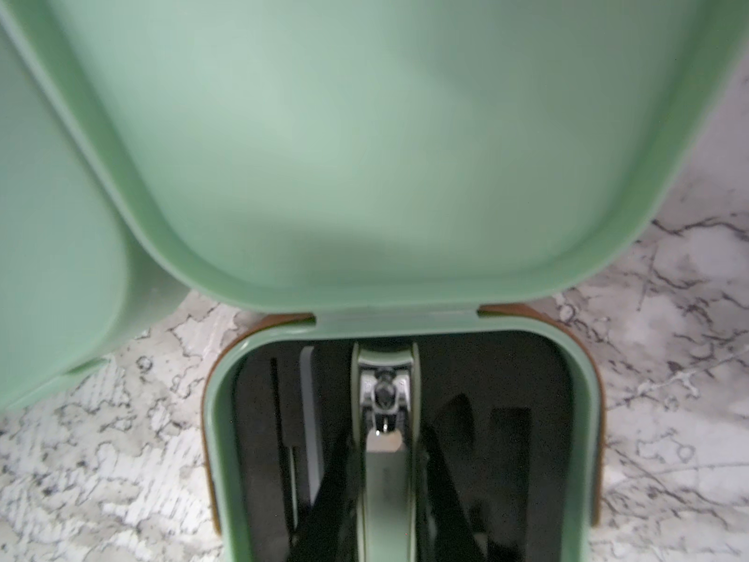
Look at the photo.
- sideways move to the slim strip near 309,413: left by 2.4 centimeters
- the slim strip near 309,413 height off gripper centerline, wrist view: up by 1.0 centimeters
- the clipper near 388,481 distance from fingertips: 0.9 centimeters
